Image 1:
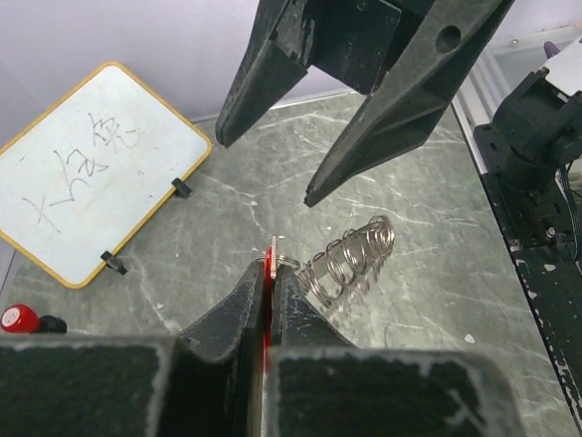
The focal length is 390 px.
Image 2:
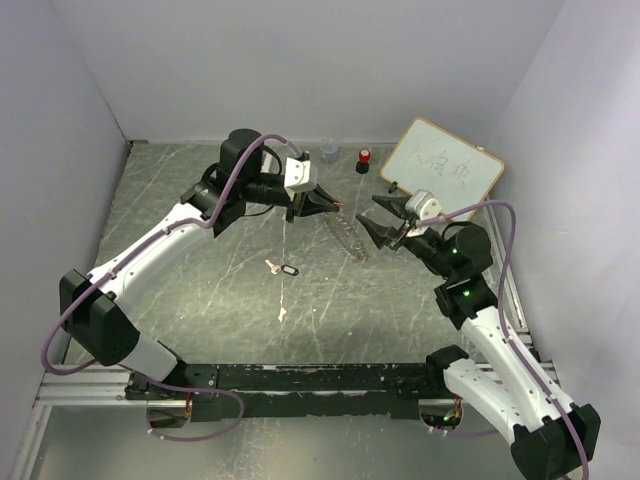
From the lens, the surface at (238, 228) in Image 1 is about 0.563 metres away.
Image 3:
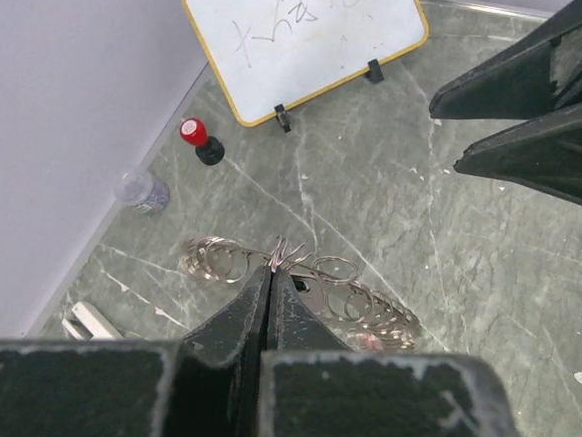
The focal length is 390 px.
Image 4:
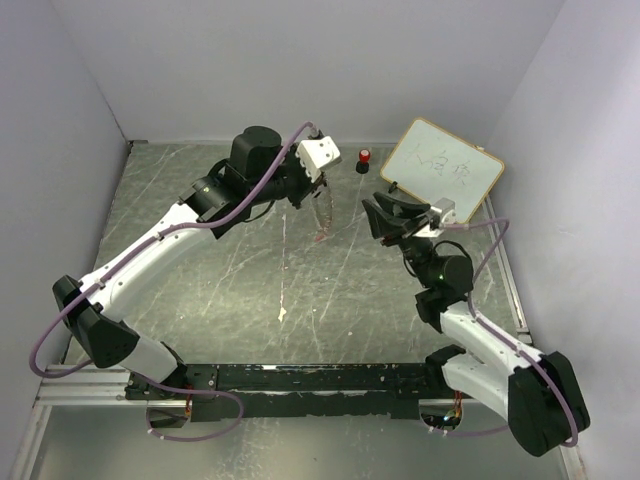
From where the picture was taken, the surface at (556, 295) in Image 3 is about 0.415 metres away.
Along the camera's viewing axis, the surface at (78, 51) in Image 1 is 0.640 metres out.
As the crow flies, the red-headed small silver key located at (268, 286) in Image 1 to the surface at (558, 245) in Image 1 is 0.462 metres.
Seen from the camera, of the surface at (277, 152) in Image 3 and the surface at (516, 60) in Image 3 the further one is the surface at (277, 152) in Image 3.
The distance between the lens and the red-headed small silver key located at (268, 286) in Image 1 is 0.121 metres.
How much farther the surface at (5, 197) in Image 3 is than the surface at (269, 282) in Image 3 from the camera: 0.373 metres.
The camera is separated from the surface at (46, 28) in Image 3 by 0.464 metres.
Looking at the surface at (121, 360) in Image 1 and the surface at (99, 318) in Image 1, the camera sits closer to the surface at (121, 360) in Image 1.
